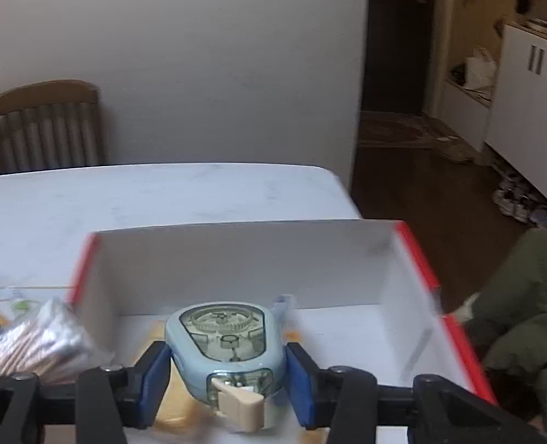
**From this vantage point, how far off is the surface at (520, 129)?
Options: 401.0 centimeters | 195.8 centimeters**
195.8 centimeters

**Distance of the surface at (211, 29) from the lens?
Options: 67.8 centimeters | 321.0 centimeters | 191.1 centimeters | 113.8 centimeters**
113.8 centimeters

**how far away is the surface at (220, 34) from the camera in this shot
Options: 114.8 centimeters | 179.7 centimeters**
114.8 centimeters

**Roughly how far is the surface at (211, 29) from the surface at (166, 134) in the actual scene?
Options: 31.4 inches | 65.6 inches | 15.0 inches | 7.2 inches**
15.0 inches

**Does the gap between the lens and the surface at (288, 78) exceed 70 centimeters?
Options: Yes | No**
Yes

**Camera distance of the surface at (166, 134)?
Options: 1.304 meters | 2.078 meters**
1.304 meters

